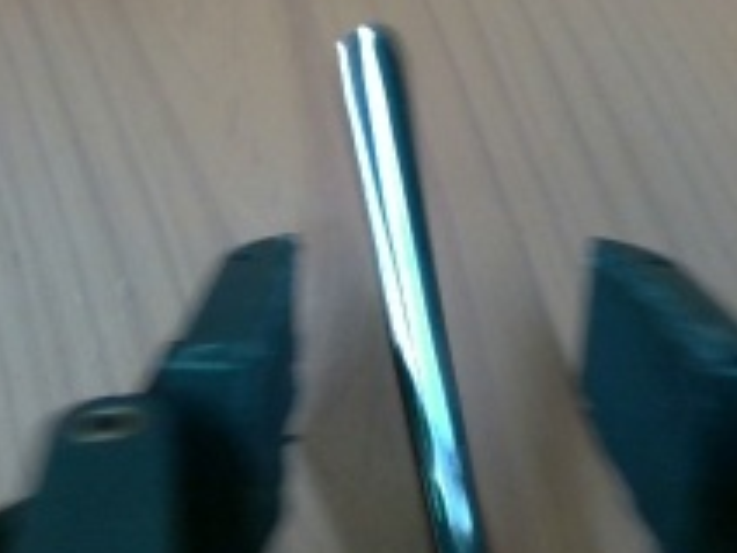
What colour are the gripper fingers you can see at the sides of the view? Dark, with a bluish-green tint
Tell me whether pixel <19, 57> is closer to the camera than pixel <474, 502>. Return a boolean. false
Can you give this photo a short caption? A robot gripper hovers with its fingers on either side of an object on a wood-grain surface.
Range to the metal handle at <411, 328>? Report lengths in inches. Answer in a sentence. It's 4.7 in away.
Is the distance from the camera to pixel <467, 92> smaller than the distance from the camera to pixel <481, 544>? Return a boolean. false
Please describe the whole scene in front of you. A shiny, slender metal rod or handle lies on a light brown surface with visible wood grain. My two dark gripper fingers are on either side of it, blurred and open. Bright reflections run along the metal.
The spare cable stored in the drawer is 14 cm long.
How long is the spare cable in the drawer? 14 cm
